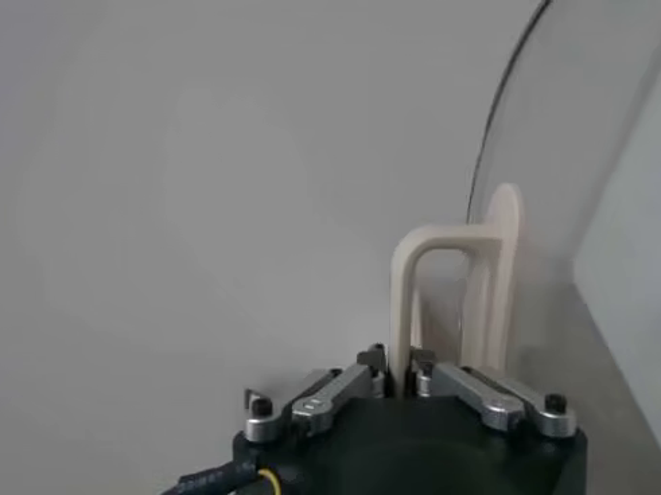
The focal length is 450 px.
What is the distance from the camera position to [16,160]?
26.11 inches

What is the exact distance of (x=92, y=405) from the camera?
95.4cm

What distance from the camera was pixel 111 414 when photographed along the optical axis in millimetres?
963

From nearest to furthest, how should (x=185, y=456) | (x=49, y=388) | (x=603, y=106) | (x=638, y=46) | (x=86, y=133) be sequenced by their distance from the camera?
(x=638, y=46) → (x=603, y=106) → (x=86, y=133) → (x=49, y=388) → (x=185, y=456)

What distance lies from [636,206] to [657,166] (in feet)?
0.16

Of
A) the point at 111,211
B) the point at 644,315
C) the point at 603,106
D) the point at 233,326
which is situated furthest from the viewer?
the point at 233,326

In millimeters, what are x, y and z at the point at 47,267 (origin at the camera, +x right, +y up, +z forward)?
(-465, -33, 770)

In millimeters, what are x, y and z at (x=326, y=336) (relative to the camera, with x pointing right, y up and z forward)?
(-6, -156, 775)

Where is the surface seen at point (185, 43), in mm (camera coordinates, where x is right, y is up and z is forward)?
(-170, 240, 540)

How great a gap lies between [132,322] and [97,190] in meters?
0.26

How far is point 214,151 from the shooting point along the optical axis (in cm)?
61.2

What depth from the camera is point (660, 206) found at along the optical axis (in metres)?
0.43

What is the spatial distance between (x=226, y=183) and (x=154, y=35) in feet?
0.64

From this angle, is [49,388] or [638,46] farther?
[49,388]

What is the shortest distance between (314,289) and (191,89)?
13.31 inches

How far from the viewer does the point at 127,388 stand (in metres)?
0.91

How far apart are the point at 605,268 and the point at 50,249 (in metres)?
0.82

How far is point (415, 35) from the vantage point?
496 millimetres

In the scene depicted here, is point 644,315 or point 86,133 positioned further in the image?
point 86,133

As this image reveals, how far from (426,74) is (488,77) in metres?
0.07

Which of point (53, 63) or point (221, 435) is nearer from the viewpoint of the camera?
point (53, 63)

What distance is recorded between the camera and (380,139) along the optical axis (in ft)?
1.86

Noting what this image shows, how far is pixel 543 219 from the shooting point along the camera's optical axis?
0.59 m
